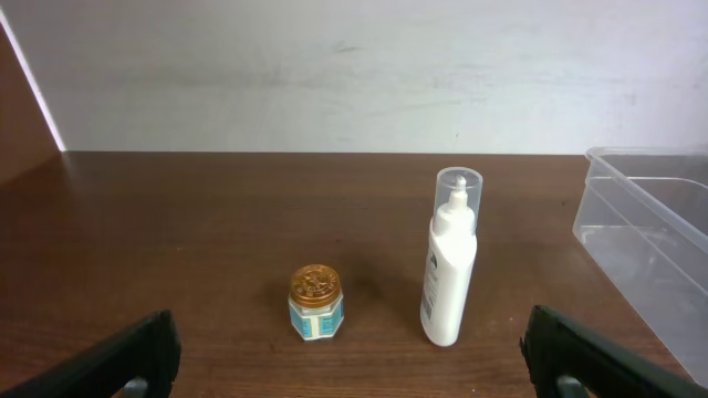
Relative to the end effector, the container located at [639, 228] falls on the right.
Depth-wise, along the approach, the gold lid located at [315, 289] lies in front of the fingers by 14 cm.
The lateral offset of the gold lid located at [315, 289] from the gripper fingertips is 3 cm left.
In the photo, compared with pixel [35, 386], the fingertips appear higher.
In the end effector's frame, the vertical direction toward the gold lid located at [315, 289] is down.
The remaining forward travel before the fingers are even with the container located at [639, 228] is 20 cm.
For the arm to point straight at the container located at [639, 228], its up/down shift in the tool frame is 9 cm down.
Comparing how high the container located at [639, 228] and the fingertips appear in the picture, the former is higher.
